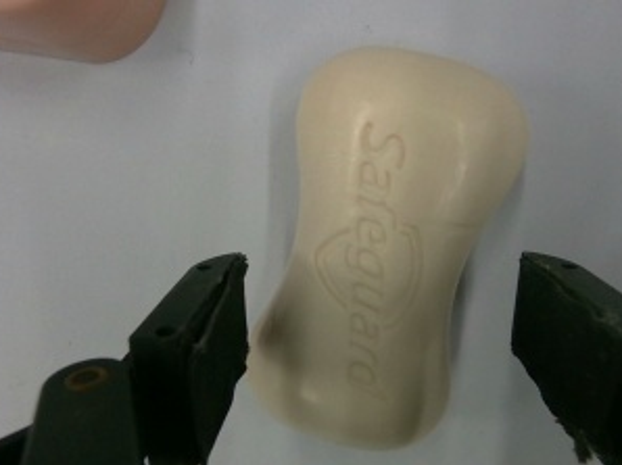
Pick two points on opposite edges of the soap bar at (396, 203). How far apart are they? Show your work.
True span ≈ 9.1 cm
Endpoints: (347, 442), (427, 54)
Apparent span = √((427 − 347)² + (442 − 54)²) = 396 px
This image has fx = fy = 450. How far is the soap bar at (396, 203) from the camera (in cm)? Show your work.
Distance from the camera = focal length × true span / apparent span = 450 × 9.1 / 396 = 10.3 cm
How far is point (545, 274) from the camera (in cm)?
8.7
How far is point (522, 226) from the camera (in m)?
0.122
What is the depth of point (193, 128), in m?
0.126
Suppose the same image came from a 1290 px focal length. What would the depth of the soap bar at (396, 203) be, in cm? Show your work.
Distance from the camera = focal length × true span / apparent span = 1290 × 9.1 / 396 = 29.6 cm
